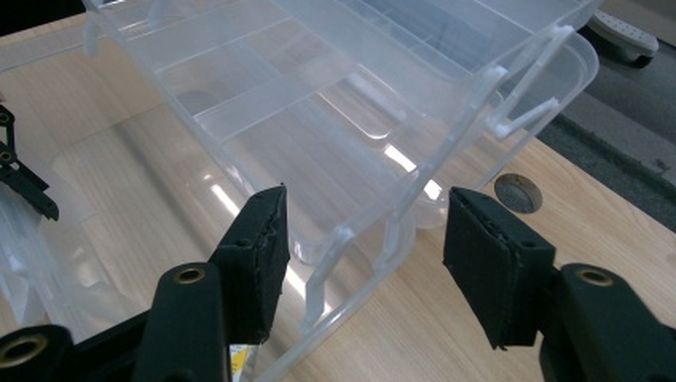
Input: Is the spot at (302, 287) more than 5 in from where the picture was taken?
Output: Yes
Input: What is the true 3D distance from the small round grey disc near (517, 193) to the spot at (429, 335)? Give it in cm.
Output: Best guess: 18.0 cm.
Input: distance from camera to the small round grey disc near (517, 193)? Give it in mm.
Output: 357 mm from the camera.
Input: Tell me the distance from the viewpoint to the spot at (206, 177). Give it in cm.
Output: Depth: 33.6 cm.
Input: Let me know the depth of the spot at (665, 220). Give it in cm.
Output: Roughly 112.0 cm from the viewpoint.
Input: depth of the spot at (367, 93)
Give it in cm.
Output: Somewhere near 41.1 cm.
